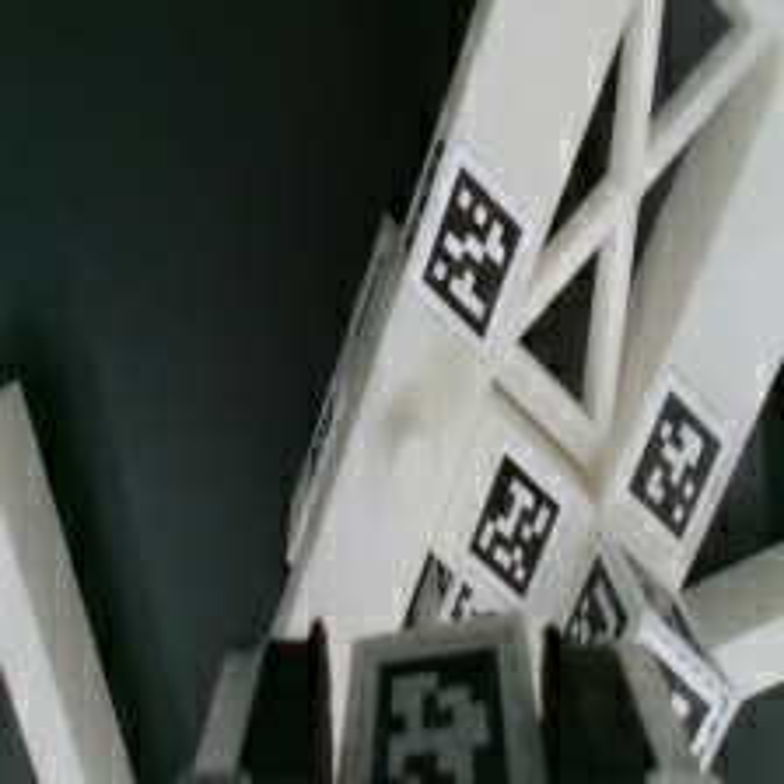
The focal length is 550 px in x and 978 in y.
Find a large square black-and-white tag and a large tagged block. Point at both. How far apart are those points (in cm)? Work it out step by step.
Large square black-and-white tag: at (470, 246), depth ≈ 14.6 cm
Large tagged block: at (617, 600), depth ≈ 14.5 cm
Difference in the image plane ≈ 6.5 cm
Depth difference = 14.6 − 14.5 = 0.1 cm
Distance = √(difference in the image plane² + depth difference²) = √(6.5² + 0.1²) = 6.5 cm
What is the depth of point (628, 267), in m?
0.16
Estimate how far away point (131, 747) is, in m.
0.29
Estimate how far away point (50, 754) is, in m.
0.25
